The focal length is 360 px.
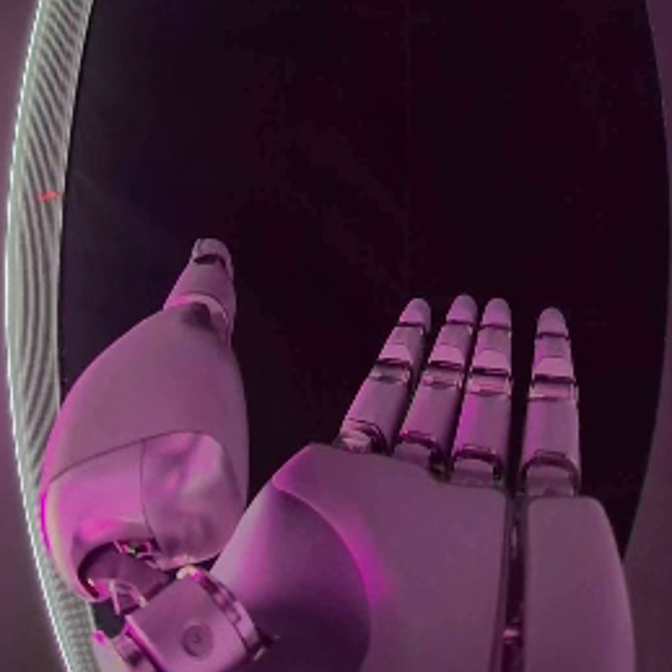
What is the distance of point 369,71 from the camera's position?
1.800 feet

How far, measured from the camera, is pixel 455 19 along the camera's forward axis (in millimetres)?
491

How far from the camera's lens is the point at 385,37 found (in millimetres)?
540

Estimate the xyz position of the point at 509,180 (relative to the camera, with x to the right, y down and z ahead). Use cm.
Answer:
(26.9, -18.0, 48.0)

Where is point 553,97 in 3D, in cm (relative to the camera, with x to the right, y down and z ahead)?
(35.0, -28.2, 43.9)

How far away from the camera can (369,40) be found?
0.552 metres

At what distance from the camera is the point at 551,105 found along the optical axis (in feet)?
1.452

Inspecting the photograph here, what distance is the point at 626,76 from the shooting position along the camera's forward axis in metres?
0.388

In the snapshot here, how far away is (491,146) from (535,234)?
12.9 cm

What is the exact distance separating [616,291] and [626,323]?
4.1cm

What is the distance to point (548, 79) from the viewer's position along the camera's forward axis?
0.439 m

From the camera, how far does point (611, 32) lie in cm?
38.5

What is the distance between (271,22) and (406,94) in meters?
0.364

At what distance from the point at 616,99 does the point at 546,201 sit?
190 mm

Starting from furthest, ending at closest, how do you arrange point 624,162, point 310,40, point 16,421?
point 16,421
point 310,40
point 624,162

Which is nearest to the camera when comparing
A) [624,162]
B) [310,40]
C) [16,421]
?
[624,162]

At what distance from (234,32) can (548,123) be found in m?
0.678

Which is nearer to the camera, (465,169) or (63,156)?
(465,169)

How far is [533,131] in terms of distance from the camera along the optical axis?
0.458 metres

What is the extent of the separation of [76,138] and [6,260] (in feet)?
1.320

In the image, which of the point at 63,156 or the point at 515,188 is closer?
the point at 515,188

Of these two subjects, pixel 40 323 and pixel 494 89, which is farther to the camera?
pixel 40 323

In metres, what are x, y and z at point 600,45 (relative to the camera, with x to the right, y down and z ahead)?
(0.446, -0.352, 0.397)
